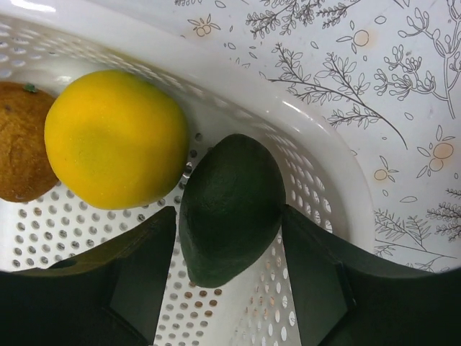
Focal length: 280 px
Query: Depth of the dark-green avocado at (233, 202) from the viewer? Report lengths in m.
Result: 0.134 m.
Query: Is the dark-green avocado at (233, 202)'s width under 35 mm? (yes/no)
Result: No.
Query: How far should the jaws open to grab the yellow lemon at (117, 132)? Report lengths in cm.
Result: 7.0 cm.
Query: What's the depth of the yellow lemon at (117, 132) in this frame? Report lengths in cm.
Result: 13.2 cm.
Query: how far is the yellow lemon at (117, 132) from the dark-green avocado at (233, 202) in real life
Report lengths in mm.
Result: 63 mm.
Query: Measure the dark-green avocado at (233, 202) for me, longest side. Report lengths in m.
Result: 0.075 m.
